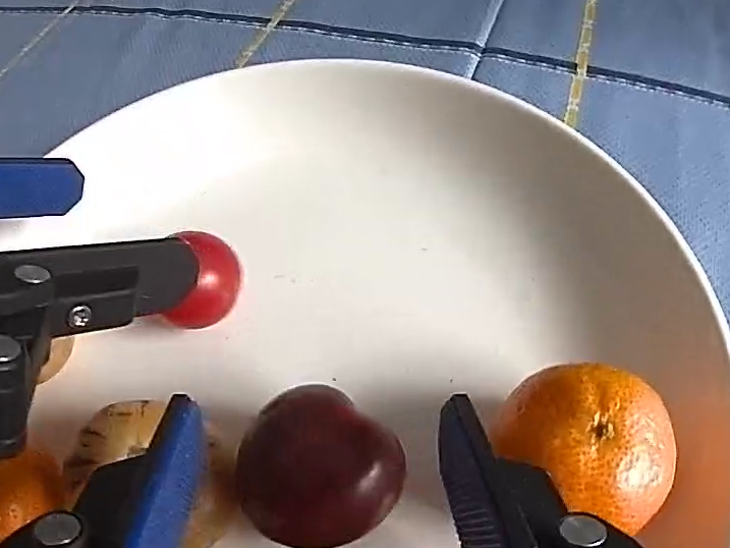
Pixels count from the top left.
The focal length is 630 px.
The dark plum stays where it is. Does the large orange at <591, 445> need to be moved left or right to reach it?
left
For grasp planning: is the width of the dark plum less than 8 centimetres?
yep
